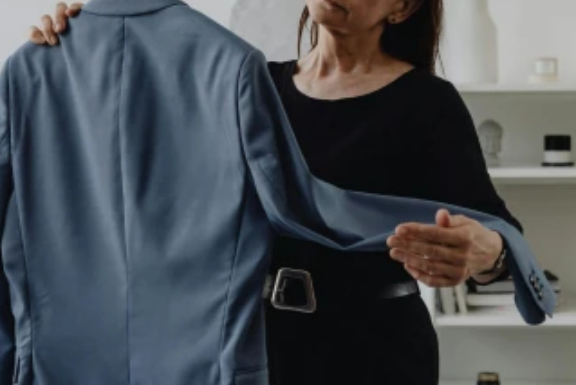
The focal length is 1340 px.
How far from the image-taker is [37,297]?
1.80m

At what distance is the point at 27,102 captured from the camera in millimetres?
1820

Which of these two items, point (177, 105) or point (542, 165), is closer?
point (177, 105)

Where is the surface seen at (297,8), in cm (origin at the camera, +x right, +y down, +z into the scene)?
(2, -44, 320)

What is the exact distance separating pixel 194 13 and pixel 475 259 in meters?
0.50

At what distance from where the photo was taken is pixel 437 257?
1.66 metres

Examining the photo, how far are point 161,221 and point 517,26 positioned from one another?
2312 millimetres

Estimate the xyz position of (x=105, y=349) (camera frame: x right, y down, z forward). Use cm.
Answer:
(-24, 21, 178)

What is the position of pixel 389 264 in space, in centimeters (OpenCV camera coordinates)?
(14, 10, 185)

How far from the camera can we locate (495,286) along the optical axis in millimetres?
3716

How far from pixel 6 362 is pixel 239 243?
1.23ft

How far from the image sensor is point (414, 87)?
1.92m

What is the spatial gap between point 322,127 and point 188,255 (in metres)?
0.31

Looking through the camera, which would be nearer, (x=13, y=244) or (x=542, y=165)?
(x=13, y=244)

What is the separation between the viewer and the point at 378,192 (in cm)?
189

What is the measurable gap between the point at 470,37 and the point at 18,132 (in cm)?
201

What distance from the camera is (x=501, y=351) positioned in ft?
12.9

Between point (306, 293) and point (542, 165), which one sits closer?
point (306, 293)

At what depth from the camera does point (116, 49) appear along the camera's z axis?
1806 millimetres

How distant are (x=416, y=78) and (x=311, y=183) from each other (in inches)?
11.7

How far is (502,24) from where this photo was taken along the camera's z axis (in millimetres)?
3871
